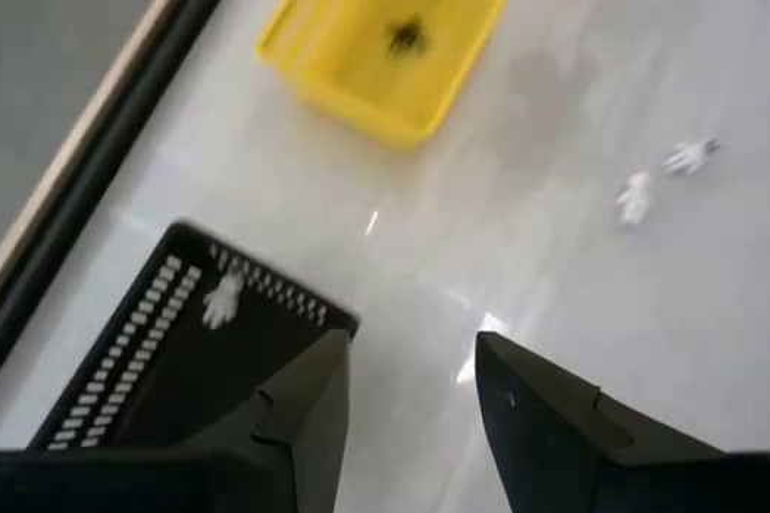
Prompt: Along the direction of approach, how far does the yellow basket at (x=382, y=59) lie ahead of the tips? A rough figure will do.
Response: 26 centimeters.

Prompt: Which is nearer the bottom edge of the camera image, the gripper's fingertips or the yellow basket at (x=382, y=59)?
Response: The gripper's fingertips.

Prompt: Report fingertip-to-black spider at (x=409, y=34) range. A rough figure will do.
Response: 29 centimeters.

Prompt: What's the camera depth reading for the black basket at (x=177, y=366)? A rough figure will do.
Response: 29 centimeters.

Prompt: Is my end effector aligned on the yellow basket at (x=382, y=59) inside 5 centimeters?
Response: No.

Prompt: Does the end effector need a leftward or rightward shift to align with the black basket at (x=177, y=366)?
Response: Left.

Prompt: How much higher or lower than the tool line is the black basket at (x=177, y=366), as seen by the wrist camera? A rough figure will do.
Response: 10 centimeters down.

